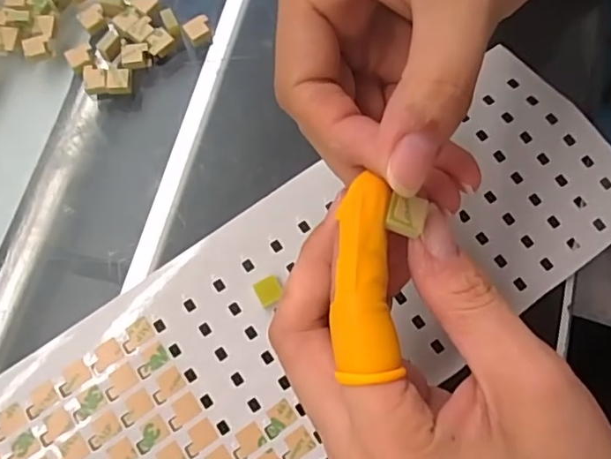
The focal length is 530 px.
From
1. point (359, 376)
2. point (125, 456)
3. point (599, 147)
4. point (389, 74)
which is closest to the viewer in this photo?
point (359, 376)

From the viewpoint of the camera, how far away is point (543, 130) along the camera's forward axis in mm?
237

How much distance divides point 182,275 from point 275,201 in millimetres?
51

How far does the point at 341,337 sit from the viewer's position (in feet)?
0.45

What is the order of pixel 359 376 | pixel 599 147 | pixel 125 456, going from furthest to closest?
pixel 599 147 → pixel 125 456 → pixel 359 376

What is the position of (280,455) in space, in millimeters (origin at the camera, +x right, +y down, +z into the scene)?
(-9, 86, 203)

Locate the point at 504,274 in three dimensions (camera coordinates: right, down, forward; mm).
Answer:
(83, 19, 224)

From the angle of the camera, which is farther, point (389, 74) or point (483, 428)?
point (389, 74)

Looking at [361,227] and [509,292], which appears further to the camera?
[509,292]

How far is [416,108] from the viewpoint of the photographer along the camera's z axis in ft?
0.44

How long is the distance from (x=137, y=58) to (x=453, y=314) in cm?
18.8

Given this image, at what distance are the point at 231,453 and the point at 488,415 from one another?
0.11 meters

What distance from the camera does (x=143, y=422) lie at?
0.21 meters

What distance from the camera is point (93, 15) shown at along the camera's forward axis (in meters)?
0.25

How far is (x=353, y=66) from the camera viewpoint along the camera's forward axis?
17.4 cm

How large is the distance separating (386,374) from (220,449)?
0.326 ft

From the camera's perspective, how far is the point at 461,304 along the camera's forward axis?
145 mm

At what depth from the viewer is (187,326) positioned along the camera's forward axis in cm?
21.7

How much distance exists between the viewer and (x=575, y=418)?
5.32 inches

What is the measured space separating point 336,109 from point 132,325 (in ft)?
0.42

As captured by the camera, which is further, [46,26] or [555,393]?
[46,26]

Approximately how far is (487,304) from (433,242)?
0.02 m

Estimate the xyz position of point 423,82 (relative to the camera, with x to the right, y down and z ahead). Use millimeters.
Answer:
(29, -36, 133)
